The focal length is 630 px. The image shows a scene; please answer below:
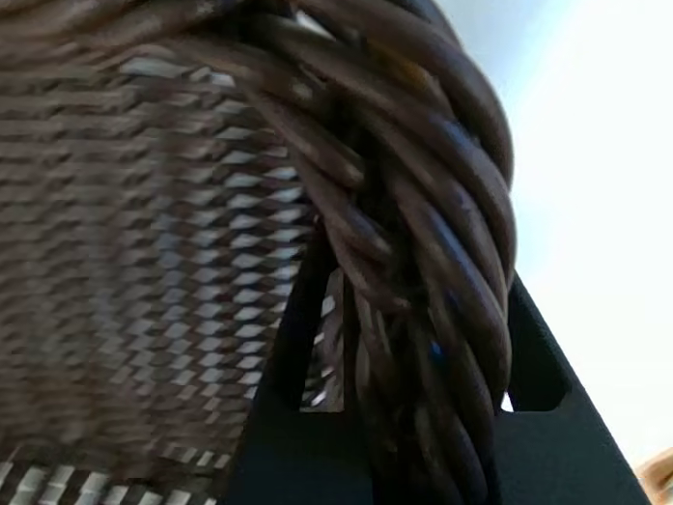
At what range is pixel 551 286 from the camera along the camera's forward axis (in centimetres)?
33.5

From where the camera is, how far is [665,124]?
0.31 m

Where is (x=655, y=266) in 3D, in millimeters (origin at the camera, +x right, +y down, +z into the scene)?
(175, 8, 349)

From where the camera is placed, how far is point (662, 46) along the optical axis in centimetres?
29.1

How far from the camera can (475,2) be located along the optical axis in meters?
0.26

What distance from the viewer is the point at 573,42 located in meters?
0.28

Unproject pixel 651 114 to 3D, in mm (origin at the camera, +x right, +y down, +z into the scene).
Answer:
(152, -67, 307)

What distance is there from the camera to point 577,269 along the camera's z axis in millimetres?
337

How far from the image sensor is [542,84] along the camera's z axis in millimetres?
283

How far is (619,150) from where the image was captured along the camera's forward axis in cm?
31.2

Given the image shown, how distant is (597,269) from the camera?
13.40 inches
